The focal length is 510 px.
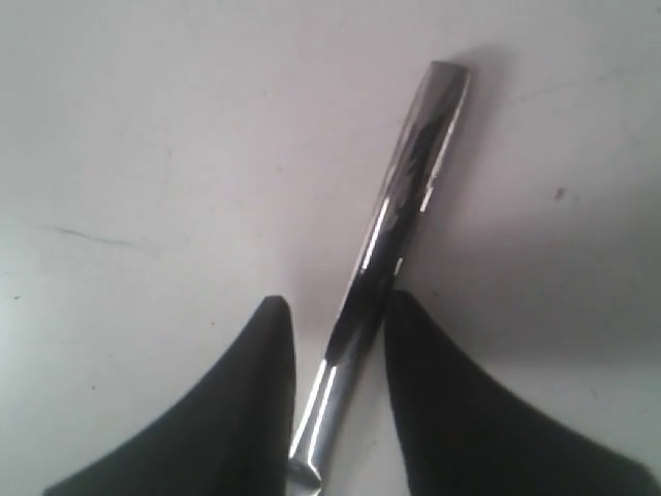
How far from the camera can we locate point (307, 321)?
0.131 m

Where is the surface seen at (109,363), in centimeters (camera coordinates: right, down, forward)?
(-6.4, 4.0, 14.9)

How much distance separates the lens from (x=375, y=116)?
0.393 feet

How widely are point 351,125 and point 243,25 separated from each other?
36 mm

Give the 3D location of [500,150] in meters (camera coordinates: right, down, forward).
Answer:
(0.038, -0.017, 0.113)

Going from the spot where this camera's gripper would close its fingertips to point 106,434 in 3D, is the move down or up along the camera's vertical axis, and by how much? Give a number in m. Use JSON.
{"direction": "down", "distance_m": 0.030}

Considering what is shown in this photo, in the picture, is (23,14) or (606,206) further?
(23,14)

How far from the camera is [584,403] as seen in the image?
0.115m

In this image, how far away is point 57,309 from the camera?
0.495 ft

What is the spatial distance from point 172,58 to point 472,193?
0.082 m

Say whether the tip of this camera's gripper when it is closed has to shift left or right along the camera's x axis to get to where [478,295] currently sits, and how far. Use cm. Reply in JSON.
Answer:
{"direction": "right", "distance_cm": 3.5}

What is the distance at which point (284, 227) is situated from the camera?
129 millimetres

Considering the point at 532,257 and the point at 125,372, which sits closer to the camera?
the point at 532,257

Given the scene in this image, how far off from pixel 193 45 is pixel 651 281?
119 millimetres

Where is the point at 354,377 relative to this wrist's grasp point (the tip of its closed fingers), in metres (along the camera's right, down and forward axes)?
(0.007, 0.005, 0.003)

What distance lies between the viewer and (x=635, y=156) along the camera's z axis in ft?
0.354

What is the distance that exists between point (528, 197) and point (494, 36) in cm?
3.6

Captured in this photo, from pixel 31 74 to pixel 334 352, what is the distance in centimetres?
11.3

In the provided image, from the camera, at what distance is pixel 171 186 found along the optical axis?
13.6cm

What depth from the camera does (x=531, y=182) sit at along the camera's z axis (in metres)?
0.112

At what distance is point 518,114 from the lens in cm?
11.2

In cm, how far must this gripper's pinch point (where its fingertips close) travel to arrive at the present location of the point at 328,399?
1.3

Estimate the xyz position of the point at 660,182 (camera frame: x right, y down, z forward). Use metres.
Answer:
(0.069, -0.009, 0.107)

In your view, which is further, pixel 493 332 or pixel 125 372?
pixel 125 372
